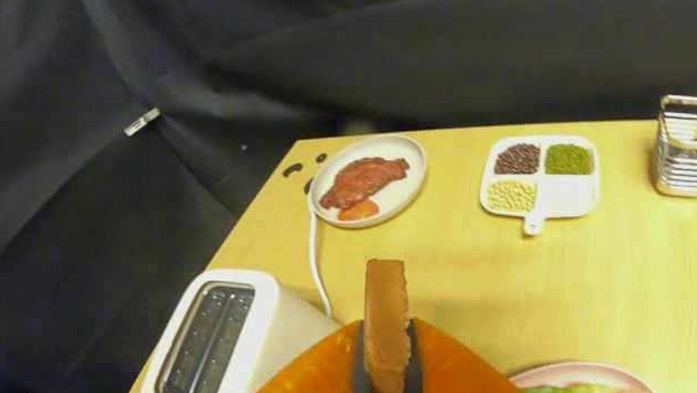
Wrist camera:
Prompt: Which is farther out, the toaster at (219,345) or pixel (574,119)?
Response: Pixel (574,119)

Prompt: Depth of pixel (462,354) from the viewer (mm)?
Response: Approximately 105 millimeters

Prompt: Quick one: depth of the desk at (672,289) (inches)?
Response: Approximately 10.5 inches

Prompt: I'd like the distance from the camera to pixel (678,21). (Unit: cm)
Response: Approximately 32.9 centimeters

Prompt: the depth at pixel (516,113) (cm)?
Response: Approximately 60.8 centimeters

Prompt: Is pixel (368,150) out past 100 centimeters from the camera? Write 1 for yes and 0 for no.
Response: 0

